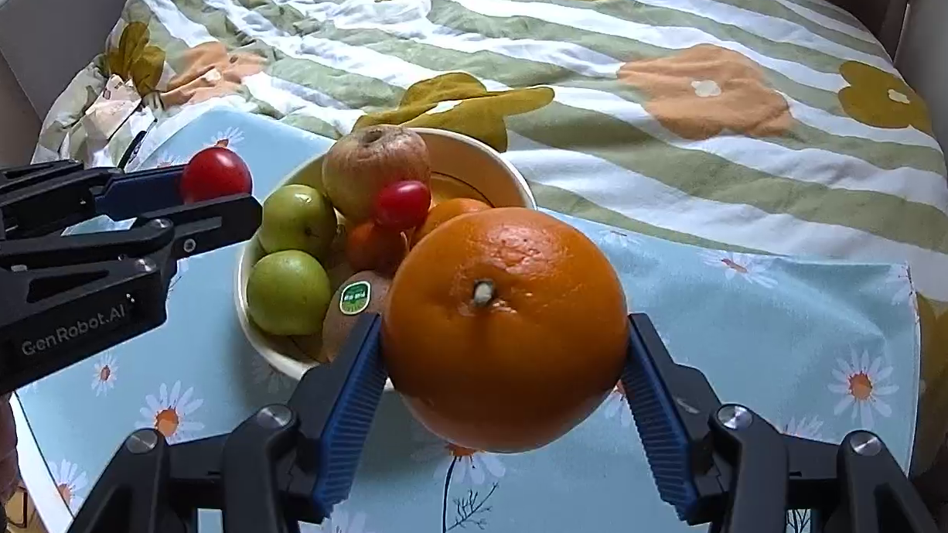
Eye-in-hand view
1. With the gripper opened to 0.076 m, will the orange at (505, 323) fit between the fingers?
yes
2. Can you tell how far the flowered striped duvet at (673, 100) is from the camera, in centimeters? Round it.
67 cm
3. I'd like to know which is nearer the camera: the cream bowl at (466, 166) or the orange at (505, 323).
the orange
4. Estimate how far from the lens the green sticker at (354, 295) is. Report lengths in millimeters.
247 mm
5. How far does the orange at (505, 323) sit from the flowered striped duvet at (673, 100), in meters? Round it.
0.66 m
